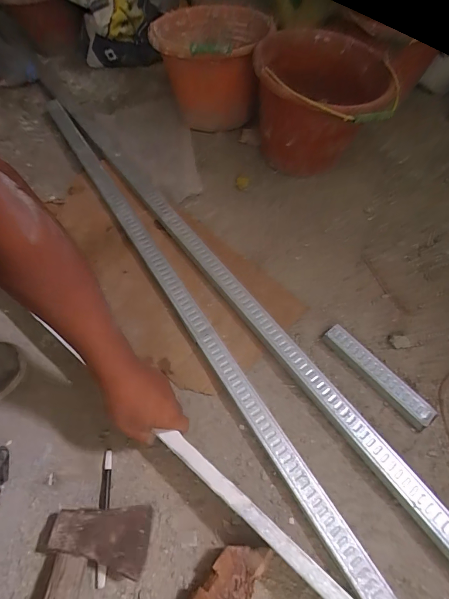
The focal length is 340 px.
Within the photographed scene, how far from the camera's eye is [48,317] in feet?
1.06

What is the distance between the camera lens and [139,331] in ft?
1.81

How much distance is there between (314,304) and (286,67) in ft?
1.51

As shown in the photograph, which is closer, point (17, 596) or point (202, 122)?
point (17, 596)

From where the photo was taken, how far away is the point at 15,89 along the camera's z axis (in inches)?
36.95

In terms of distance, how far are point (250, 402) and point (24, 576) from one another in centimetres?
33.7

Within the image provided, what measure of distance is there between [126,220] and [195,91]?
365 millimetres

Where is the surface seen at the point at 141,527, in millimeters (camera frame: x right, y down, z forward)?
(-97, 267, 398)

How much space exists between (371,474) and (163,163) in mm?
706

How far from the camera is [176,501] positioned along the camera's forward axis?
0.44 m

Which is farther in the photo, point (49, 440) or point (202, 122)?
point (202, 122)

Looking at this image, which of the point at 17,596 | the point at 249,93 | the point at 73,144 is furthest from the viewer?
the point at 73,144

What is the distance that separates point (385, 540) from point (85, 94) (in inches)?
47.01

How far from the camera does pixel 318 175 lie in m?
0.75

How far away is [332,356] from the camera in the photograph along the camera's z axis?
21.45 inches

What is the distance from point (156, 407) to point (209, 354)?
14.9 centimetres

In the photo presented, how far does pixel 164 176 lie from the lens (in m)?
0.75

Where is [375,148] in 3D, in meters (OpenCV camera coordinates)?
(0.354, -0.354, 0.798)

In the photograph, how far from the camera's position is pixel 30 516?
0.43 metres

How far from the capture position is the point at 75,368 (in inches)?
20.93

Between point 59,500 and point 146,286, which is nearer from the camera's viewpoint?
point 59,500

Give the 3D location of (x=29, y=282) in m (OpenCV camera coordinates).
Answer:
(-0.170, -0.015, 0.297)

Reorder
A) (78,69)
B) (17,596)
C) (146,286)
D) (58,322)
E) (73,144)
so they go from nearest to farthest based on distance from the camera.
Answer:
(58,322) → (17,596) → (146,286) → (73,144) → (78,69)
